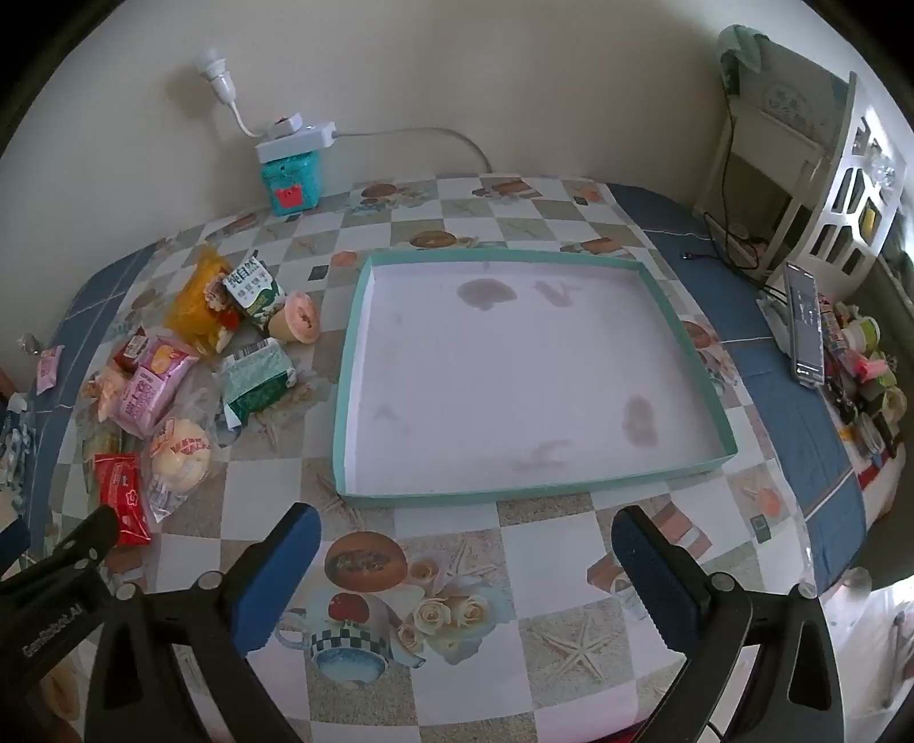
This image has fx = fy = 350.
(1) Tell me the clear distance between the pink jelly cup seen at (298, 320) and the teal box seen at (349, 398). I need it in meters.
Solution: 0.03 m.
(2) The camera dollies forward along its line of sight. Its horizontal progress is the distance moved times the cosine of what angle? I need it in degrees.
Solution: 53 degrees.
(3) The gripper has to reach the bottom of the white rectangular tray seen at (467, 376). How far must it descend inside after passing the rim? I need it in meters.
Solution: 0.02 m.
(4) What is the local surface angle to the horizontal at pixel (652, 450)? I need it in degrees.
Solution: 2 degrees.
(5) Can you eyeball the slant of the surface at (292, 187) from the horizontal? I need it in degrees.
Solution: 83 degrees.
